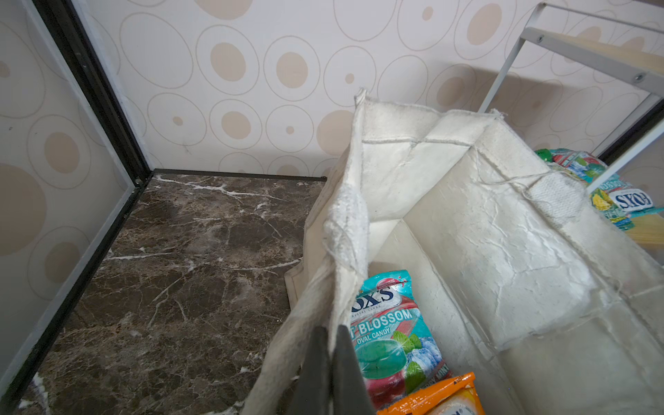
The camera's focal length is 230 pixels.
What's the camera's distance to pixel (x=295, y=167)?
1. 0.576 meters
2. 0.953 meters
1.
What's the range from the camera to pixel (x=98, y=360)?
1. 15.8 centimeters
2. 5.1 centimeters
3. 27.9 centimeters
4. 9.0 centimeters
3.
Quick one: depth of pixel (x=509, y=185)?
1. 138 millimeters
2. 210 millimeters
2.
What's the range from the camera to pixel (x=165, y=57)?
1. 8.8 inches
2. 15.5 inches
2.
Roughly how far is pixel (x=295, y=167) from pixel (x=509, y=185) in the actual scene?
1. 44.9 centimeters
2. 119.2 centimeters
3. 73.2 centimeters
1.
